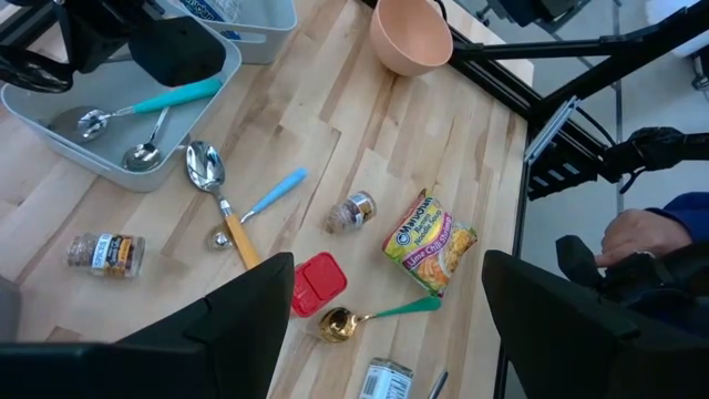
<question>Left or right of the claw is the teal-handled spoon at pixel (147, 102)?
(A) right (B) left</question>
<answer>(B) left</answer>
<question>Looking at this photo, what's the depth of the teal-handled spoon at pixel (147, 102)?
(A) 0.415 meters (B) 0.270 meters</question>
<answer>(A) 0.415 meters</answer>
